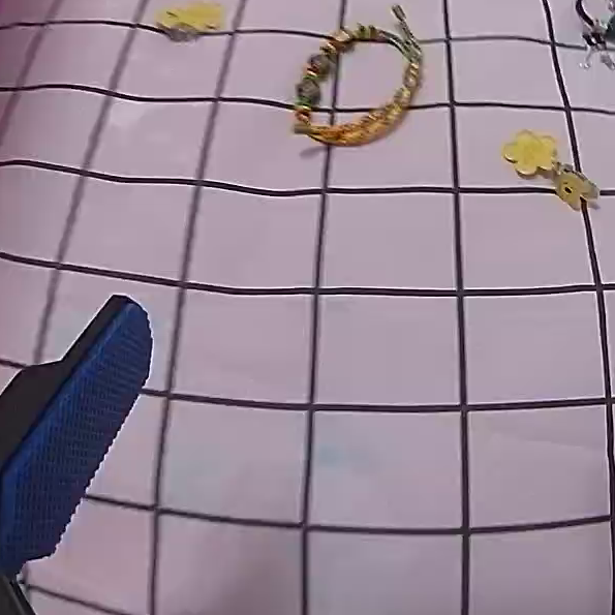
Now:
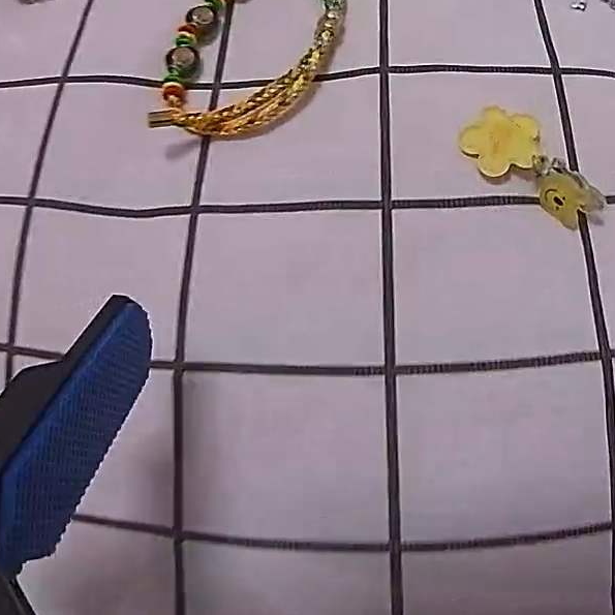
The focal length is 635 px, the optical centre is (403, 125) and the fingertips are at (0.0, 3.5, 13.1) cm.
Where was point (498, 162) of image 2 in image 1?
[529, 166]
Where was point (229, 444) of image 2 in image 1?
[351, 345]
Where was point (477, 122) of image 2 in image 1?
[514, 140]
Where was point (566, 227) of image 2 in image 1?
[573, 208]
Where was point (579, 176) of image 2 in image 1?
[582, 176]
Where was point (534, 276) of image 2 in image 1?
[552, 237]
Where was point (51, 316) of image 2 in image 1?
[215, 263]
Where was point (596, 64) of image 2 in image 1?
[596, 105]
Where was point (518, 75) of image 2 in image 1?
[542, 111]
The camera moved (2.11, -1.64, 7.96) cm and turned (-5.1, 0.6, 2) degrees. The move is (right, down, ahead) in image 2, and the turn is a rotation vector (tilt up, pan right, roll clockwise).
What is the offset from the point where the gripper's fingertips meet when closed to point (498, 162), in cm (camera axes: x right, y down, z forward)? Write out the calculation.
In image 1: (529, 166)
Lens distortion: small
Corrected for the turn = (529, 166) rotated by (5.1, -0.6, -2) degrees = (522, 105)
Shift in y = 105 − 162 = -57 px
Pixels from centre = 105 − 125 = -20 px
Depth = (focal length × move down − pixels from centre × move ahead) / shift = (635 × (-1.64) − (-20) × 7.96) / (-57) = (-1041.4 − (-159.2)) / (-57) = -882.2 / (-57) = 15.5 cm
Right of the camera = (x − centre x) × depth / focal length = (498 − 403) × 15.5 / 635 = 2.3 cm
Down from the camera = (y − centre y) × depth / focal length = (162 − 125) × 15.5 / 635 = 0.9 cm
From the fingertips = (right, down, depth) − fingertips = (2.3, 0.9, 15.5) − (0.0, 3.5, 13.1) = (2.3, -2.6, 2.4) cm
Between the fingers? no
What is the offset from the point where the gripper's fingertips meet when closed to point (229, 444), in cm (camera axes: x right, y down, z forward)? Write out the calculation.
In image 1: (351, 345)
Lens distortion: too large to triangulate
Estimated depth ≈ 12.1 cm
Right of the camera ≈ -3.8 cm
Down from the camera ≈ 6.9 cm
From the fingertips = (right, down, depth) − fingertips = (-3.8, 6.9, 12.1) − (0.0, 3.5, 13.1) = (-3.8, 3.4, -1.0) cm
Between the fingers? no
